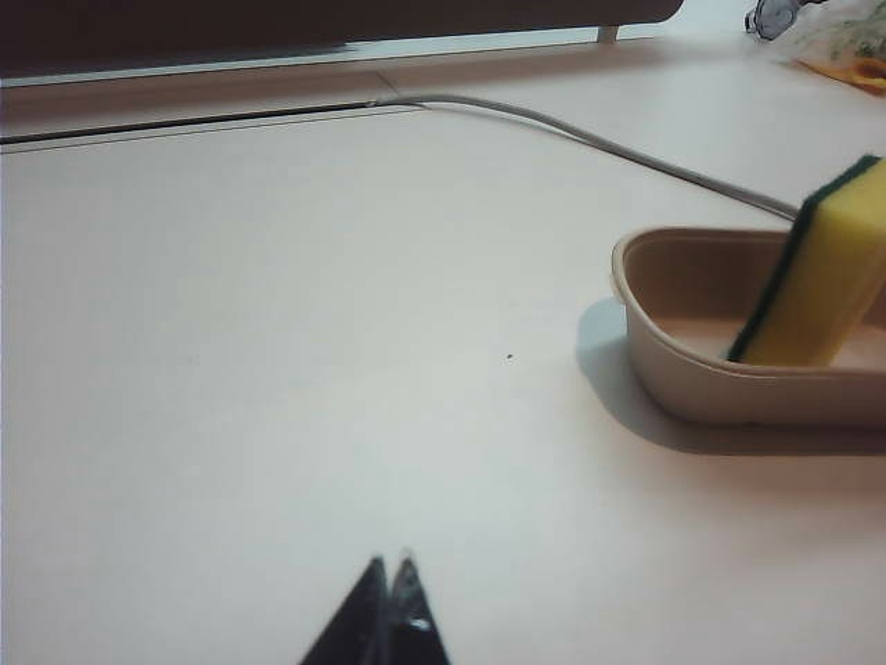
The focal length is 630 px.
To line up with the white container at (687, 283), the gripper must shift right.
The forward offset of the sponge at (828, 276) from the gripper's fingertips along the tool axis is six inches.
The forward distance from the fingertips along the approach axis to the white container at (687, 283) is nine inches.
